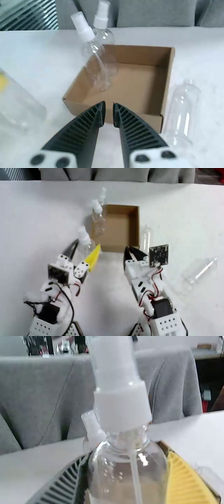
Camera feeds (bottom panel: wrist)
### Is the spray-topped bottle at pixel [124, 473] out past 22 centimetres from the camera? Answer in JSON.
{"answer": false}

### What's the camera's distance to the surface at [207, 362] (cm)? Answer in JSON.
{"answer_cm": 184.1}

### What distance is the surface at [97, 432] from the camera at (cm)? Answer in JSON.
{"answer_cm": 25.9}

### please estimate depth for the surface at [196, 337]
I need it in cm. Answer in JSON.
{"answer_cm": 237.9}

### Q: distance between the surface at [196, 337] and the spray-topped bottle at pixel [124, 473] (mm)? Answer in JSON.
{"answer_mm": 2656}

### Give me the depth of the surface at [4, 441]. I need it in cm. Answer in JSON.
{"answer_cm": 49.1}

